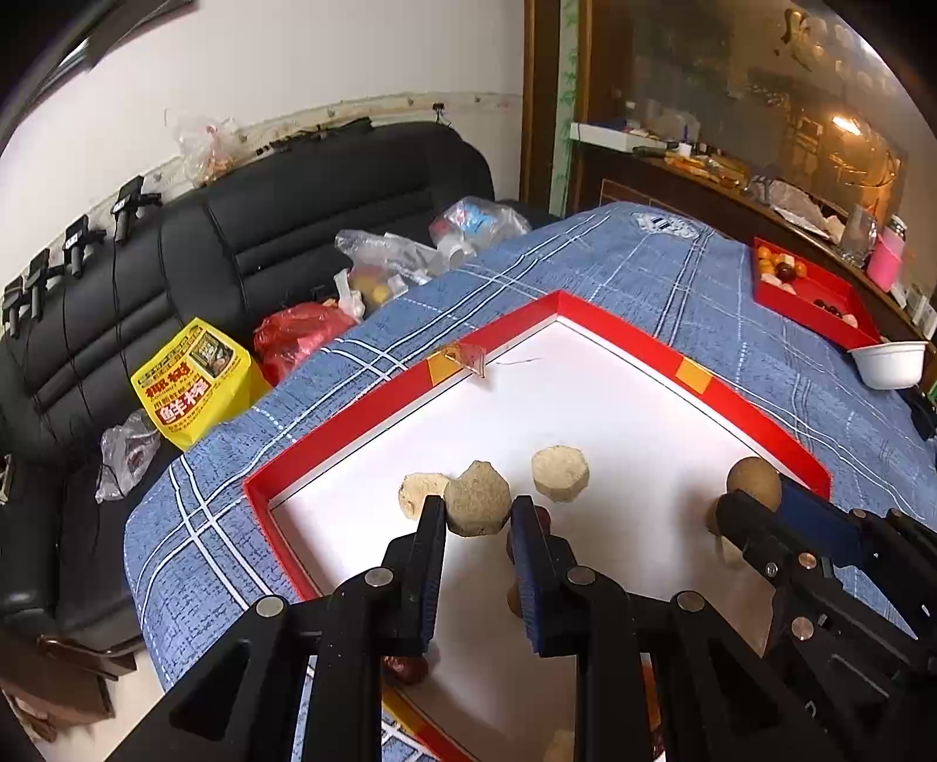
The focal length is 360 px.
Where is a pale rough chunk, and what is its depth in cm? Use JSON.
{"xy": [476, 498], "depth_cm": 11.6}
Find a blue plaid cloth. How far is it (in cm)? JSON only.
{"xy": [199, 559], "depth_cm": 13.9}
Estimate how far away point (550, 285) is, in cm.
32.1
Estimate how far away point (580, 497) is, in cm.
18.0
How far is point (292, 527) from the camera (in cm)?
16.4
